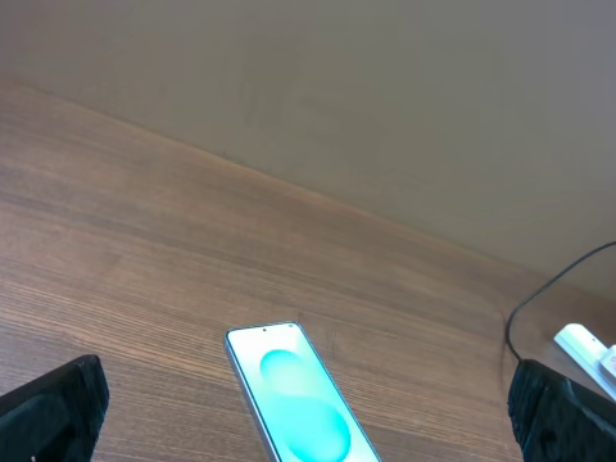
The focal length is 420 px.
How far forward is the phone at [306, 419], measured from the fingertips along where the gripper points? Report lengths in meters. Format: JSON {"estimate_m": 0.129}
